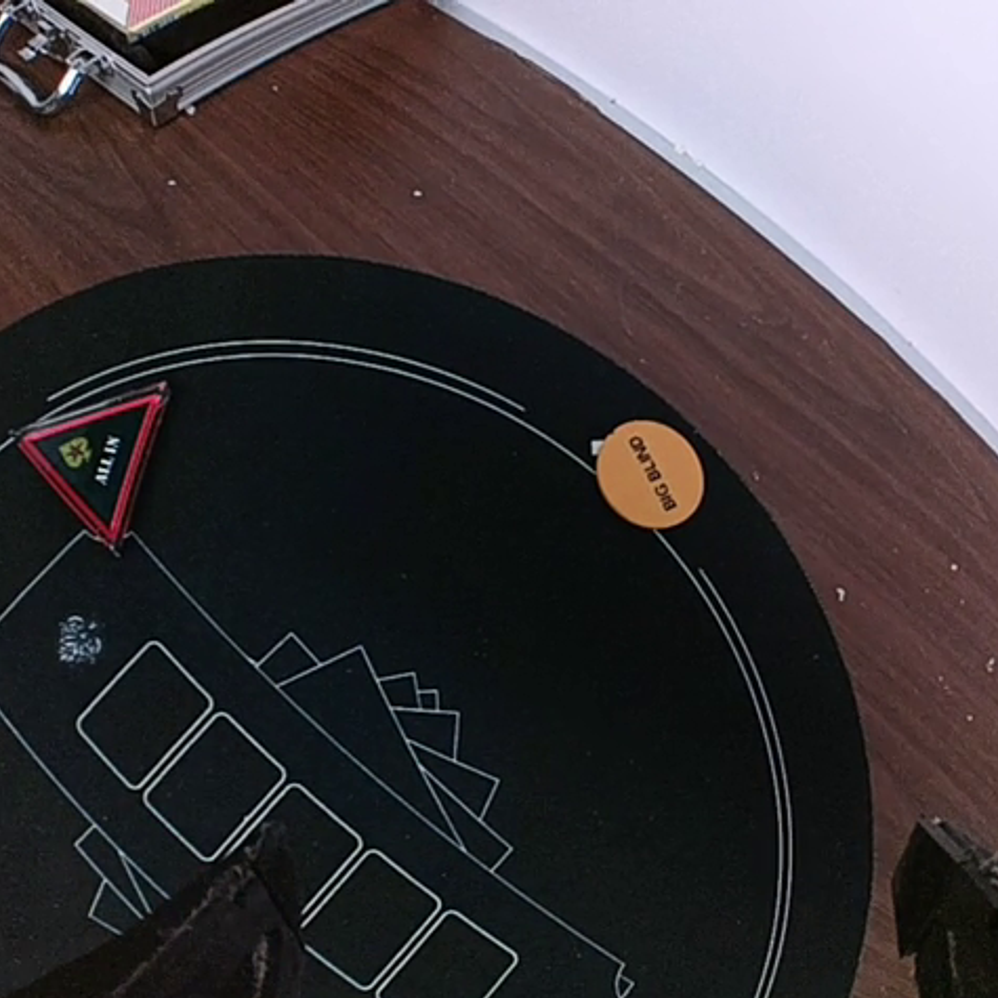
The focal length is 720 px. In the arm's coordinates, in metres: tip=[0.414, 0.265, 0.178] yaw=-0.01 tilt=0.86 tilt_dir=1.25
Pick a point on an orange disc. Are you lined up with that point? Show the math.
Orange disc: pixel (652, 477)
Going straight down, the gripper lands at: (453, 818)
Gap right in the picture ≈ 0.078 m
Gap up in the picture ≈ 0.139 m
Picture right, in the arm's axes = (cos(yaw), sin(yaw)) = (cos(-0.01), sin(-0.01)) = (1.000, -0.010)
Picture up, in the arm's axes = (-sin(yaw), cos(yaw)) = (0.010, 1.000)
Move = gap right × picture right + gap up × picture up = 0.078 × (1.000, -0.010) + 0.139 × (0.010, 1.000) = (0.079, 0.138) m
New position = tip + move = (0.414, 0.265) + (0.079, 0.138) = (0.493, 0.403) m
Length of the move = √(0.079² + 0.138²) = 0.159 m
Lined up (within 0.02 m)? 0.159 ≥ 0.02, so no
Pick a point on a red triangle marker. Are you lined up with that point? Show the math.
Red triangle marker: pixel (91, 452)
Going straight down, the gripper lands at: (453, 818)
Gap right in the picture ≈ -0.152 m
Gap up in the picture ≈ 0.119 m
Picture right, in the arm's axes = (cos(yaw), sin(yaw)) = (cos(-0.01), sin(-0.01)) = (1.000, -0.010)
Picture up, in the arm's axes = (-sin(yaw), cos(yaw)) = (0.010, 1.000)
Move = gap right × picture right + gap up × picture up = -0.152 × (1.000, -0.010) + 0.119 × (0.010, 1.000) = (-0.151, 0.121) m
New position = tip + move = (0.414, 0.265) + (-0.151, 0.121) = (0.263, 0.386) m
Length of the move = √((-0.151)² + 0.121²) = 0.193 m
Lined up (within 0.02 m)? 0.193 ≥ 0.02, so no
